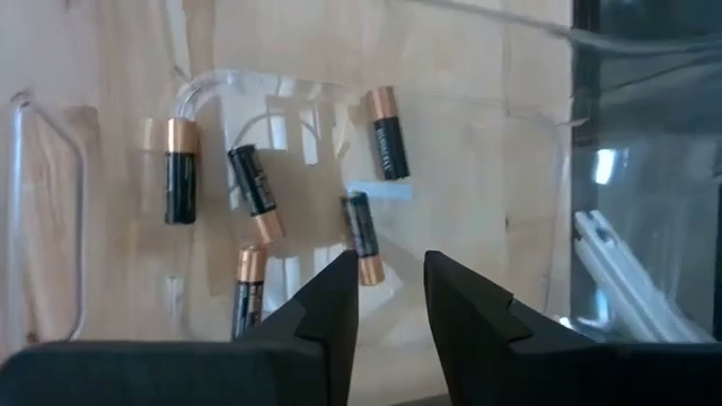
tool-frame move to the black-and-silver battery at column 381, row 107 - Left: 0 mm, up: 37 mm, forward: 118 mm
